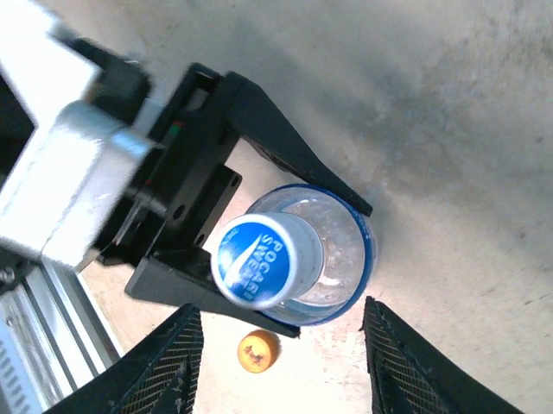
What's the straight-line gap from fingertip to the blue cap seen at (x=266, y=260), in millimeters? Around 18 mm to the blue cap seen at (x=266, y=260).
